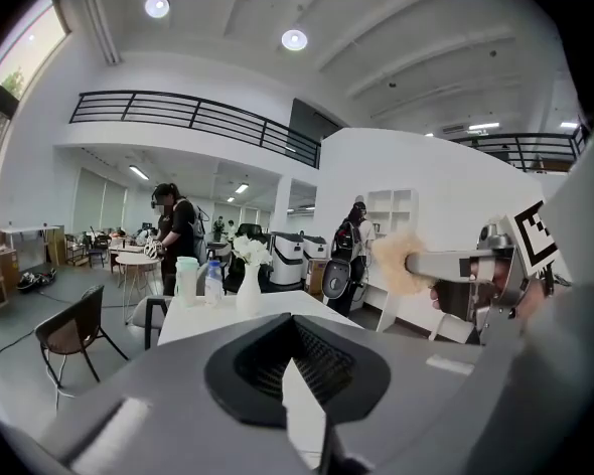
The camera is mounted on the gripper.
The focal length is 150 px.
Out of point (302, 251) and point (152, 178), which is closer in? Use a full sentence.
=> Between point (302, 251) and point (152, 178), the one that comes first in depth is point (302, 251).
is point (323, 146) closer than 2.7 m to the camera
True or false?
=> false
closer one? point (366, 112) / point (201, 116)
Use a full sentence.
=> Checking point (366, 112) against point (201, 116), the one with less depth is point (201, 116).
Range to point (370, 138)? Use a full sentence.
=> The distance from the camera to point (370, 138) is 2.49 m.
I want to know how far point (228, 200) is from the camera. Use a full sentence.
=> Judging by eye, point (228, 200) is 5.42 m from the camera.
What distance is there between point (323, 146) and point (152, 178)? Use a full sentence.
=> Going straight from point (323, 146) to point (152, 178) covers 5.30 m.
